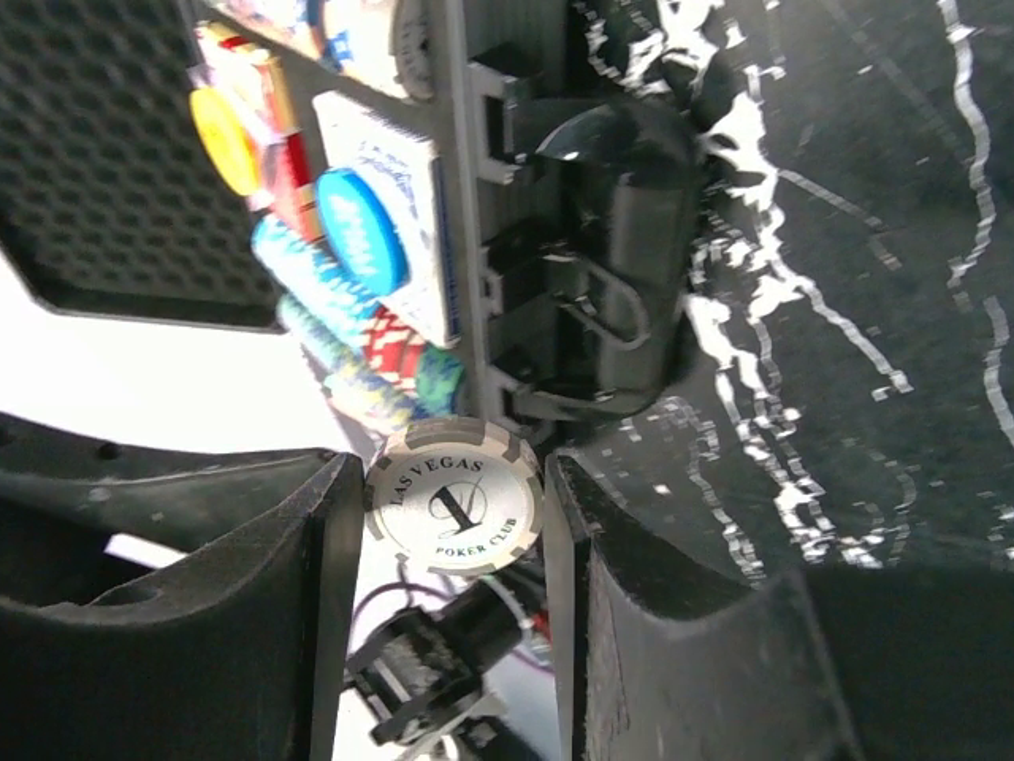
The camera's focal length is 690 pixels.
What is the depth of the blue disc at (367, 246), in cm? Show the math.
True size ≈ 4.9 cm
Edge pixels: (329, 170), (391, 293)
Size in the image = √((391 - 329)² + (293 - 170)²) = 138 px
Depth = focal length · true size / size in the image = 690 · 4.9 / 138 = 24.5 cm
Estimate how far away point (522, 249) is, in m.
0.244
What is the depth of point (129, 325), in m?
0.688
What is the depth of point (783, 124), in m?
0.184
